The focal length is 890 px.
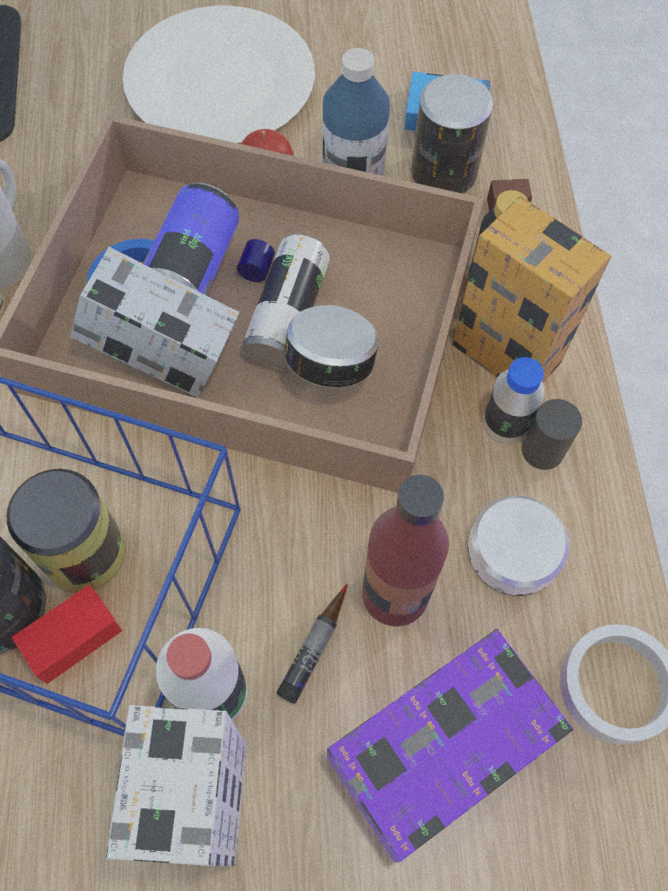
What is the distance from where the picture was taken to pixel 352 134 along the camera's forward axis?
0.878 meters

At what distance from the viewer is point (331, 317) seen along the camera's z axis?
834mm

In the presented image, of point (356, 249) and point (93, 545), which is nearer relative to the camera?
point (93, 545)

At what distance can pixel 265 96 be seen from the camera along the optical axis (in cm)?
104.4

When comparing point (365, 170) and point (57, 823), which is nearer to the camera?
point (57, 823)

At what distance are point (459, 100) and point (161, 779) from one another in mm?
693

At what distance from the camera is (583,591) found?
798 mm

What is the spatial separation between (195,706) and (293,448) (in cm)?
25.6

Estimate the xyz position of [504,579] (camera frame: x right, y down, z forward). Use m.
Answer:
(0.147, 0.115, 0.767)

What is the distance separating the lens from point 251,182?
95.5 cm

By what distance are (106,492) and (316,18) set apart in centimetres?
66.1

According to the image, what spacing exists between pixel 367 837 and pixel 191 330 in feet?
1.491

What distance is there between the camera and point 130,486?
0.836 meters

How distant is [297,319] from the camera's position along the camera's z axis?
824mm

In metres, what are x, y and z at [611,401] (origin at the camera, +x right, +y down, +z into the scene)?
(0.274, -0.043, 0.881)

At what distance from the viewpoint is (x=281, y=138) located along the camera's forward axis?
954 millimetres

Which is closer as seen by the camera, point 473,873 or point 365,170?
point 473,873
